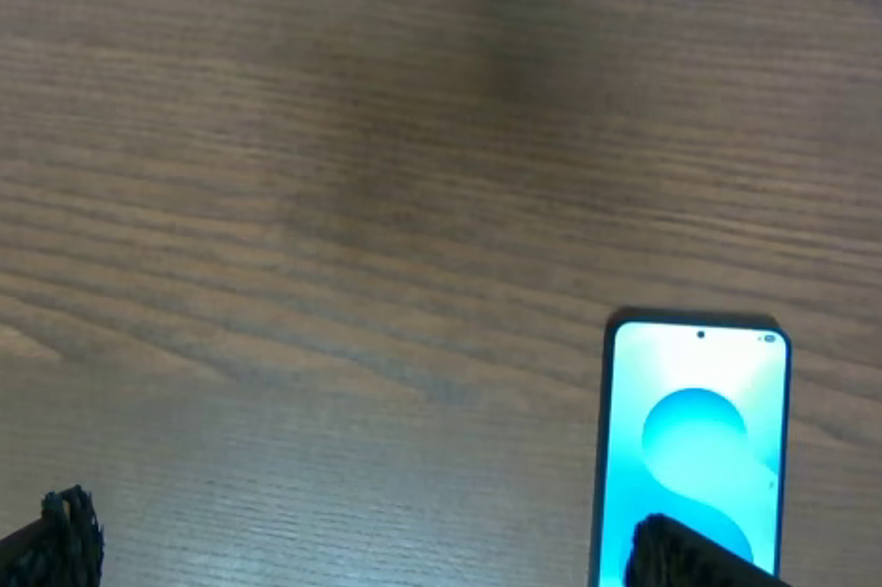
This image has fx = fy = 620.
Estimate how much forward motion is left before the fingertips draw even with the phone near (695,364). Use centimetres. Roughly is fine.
16
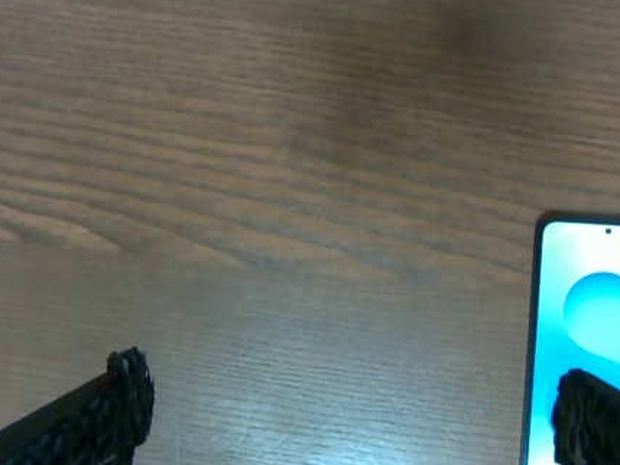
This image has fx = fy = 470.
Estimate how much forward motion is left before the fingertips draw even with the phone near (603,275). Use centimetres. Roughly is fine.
15
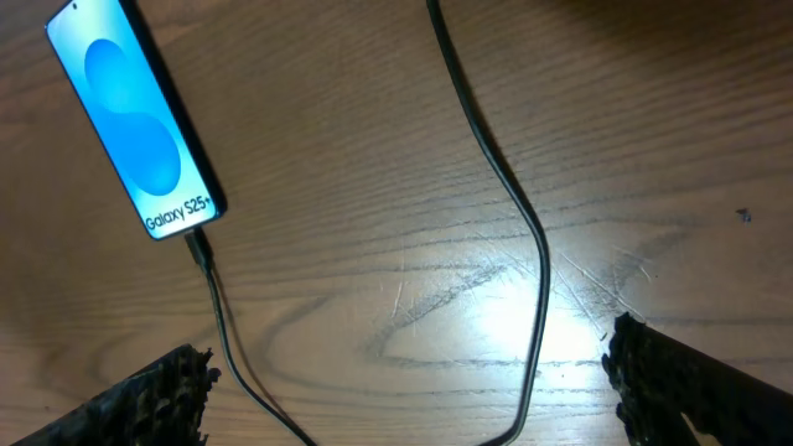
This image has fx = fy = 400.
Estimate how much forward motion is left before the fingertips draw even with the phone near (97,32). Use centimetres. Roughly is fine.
20
